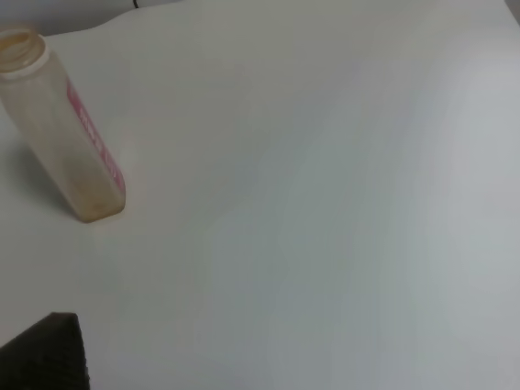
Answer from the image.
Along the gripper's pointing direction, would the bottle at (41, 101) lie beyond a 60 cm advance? No
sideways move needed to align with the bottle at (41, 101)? Left 0.148 m
